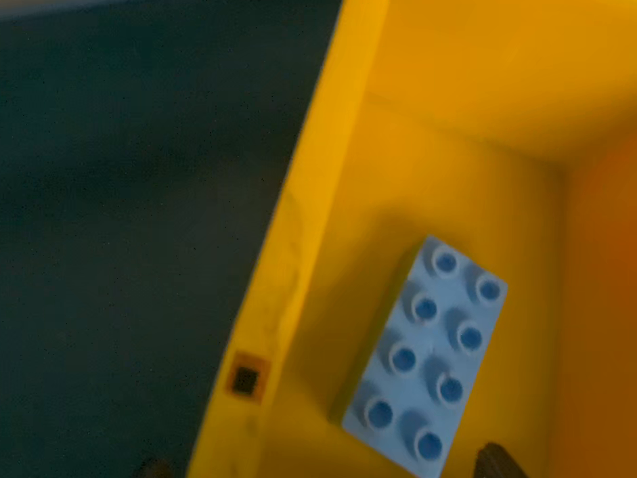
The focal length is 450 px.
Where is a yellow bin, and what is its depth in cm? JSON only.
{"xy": [553, 111], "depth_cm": 16.9}
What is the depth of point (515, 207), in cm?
18.4
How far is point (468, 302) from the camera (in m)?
0.15
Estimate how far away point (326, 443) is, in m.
0.14
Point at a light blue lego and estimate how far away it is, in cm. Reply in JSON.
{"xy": [409, 399], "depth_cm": 13.8}
